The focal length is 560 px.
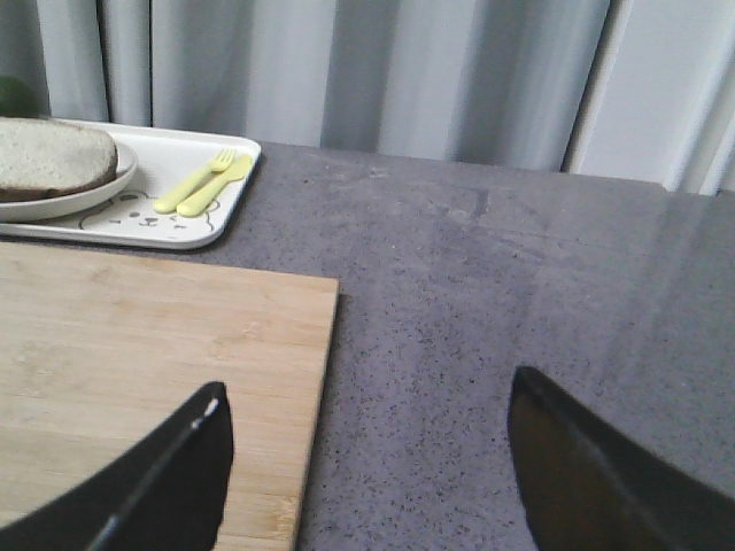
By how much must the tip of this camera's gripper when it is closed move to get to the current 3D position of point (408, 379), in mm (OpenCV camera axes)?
(27, 46, 260)

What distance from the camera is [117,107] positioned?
0.74 metres

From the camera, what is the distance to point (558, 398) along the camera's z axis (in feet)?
0.32

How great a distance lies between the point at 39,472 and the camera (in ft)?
0.90

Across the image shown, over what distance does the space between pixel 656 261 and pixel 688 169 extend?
23.1 cm

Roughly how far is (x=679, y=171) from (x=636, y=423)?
0.47 m

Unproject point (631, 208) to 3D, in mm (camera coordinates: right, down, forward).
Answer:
(313, -63, 666)

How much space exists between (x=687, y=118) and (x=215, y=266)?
597mm

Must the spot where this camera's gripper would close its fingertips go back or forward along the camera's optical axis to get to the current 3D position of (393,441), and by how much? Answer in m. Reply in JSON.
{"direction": "forward", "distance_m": 0.214}

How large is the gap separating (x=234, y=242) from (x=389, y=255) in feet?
0.46

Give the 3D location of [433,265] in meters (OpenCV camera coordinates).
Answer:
(0.063, 0.003, 0.509)

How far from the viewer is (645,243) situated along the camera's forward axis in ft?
1.93

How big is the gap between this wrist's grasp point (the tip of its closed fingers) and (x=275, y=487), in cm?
18.7

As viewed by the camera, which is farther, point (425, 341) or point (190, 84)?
point (190, 84)

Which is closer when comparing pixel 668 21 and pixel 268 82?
pixel 668 21

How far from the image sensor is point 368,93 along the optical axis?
0.72 m

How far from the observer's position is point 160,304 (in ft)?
1.29

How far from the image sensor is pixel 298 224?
1.799ft

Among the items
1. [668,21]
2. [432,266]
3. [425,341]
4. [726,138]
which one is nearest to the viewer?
[425,341]

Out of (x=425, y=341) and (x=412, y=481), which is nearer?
(x=412, y=481)

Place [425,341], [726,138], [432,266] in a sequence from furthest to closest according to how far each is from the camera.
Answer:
[726,138], [432,266], [425,341]

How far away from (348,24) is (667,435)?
552 mm

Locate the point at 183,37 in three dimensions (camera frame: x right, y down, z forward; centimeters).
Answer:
(-22.1, -27.6, 69.8)

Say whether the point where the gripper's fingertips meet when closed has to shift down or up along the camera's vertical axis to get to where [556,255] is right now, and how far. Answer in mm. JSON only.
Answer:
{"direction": "up", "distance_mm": 39}

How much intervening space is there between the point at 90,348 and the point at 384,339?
193 mm

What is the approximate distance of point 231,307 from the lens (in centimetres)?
39.9

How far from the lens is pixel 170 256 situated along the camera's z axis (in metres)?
0.48
